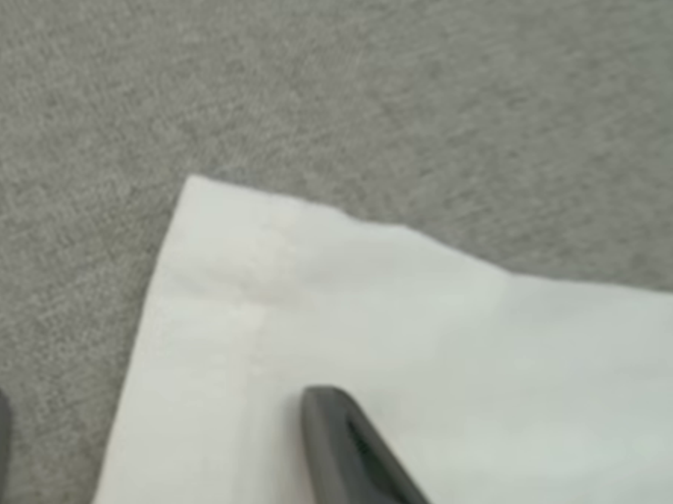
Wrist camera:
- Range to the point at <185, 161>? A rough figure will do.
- 12 cm from the camera.
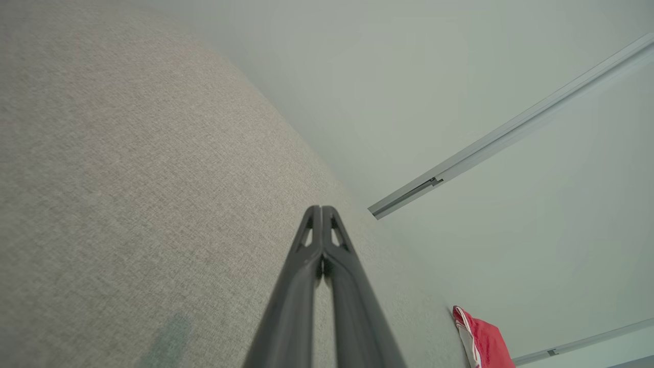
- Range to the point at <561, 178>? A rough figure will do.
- 72 cm from the camera.
